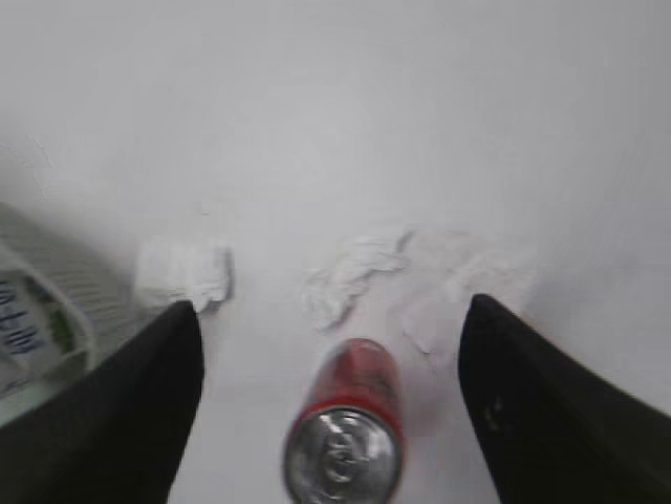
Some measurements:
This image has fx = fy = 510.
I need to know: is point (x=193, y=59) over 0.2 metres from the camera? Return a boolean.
true
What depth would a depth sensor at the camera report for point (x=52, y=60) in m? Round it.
Maybe 0.39 metres.
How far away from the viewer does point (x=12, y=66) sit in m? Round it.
That's 0.39 metres.
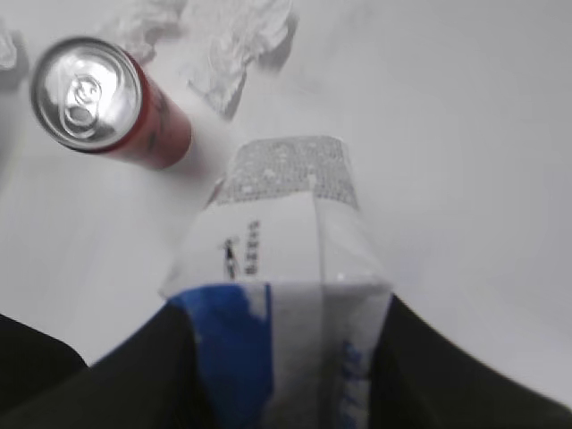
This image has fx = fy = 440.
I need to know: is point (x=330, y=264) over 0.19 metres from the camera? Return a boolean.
false
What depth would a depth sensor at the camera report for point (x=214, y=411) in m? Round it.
Maybe 0.08 metres.
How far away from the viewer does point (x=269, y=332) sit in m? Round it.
That's 0.08 metres.
